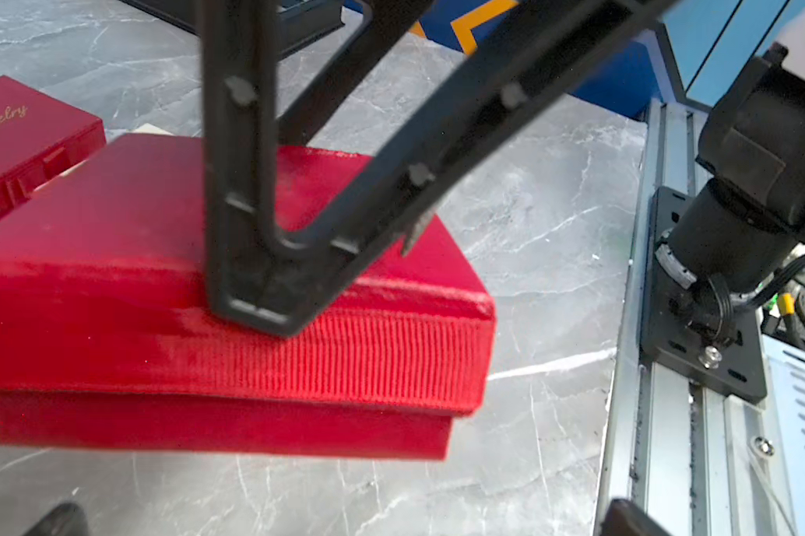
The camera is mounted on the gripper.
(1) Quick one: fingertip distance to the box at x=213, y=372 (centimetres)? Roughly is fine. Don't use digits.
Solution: Four centimetres.
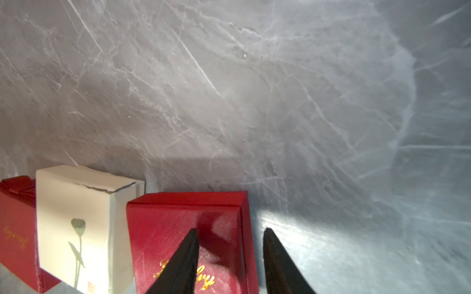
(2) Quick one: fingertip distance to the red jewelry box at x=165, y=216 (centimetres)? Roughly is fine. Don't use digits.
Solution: Four centimetres.
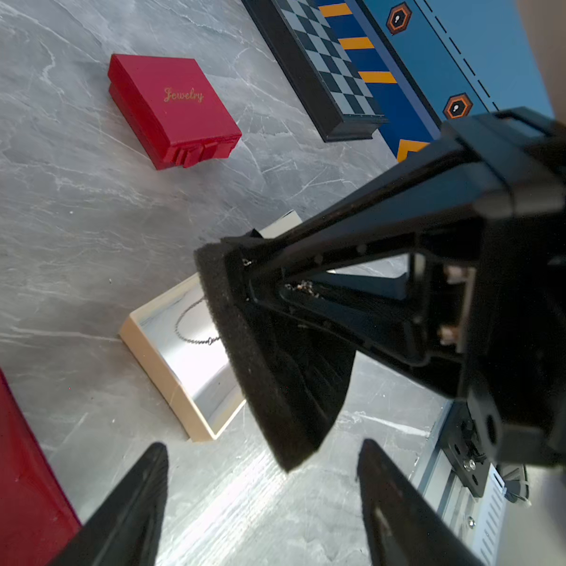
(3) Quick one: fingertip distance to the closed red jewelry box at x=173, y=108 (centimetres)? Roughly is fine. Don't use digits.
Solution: Twenty-six centimetres.
